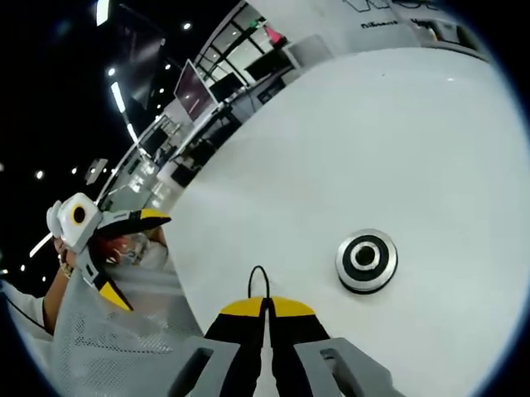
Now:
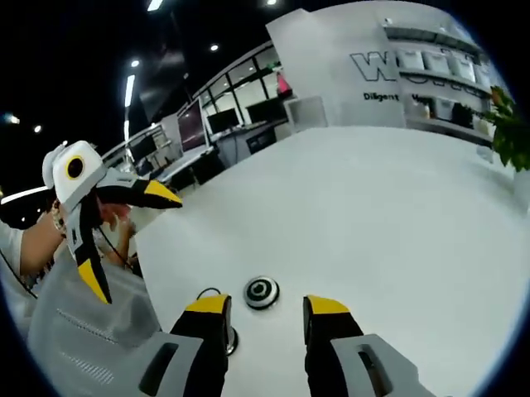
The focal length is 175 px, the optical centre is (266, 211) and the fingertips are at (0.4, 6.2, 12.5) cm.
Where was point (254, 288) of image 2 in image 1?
[356, 258]
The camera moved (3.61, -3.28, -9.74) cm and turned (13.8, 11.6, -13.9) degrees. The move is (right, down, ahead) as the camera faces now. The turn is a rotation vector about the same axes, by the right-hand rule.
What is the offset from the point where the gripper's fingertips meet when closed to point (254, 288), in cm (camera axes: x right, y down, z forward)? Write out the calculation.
Same point in image 1: (356, 258)
Lens distortion: too large to triangulate
Depth by eye ≈ 19.4 cm
Right of the camera ≈ -1.5 cm
Down from the camera ≈ 9.2 cm
From the fingertips = (right, down, depth) - fingertips = (-1.5, 9.2, 19.4) - (0.4, 6.2, 12.5) = (-1.9, 3.0, 6.9) cm
Between the fingers? no
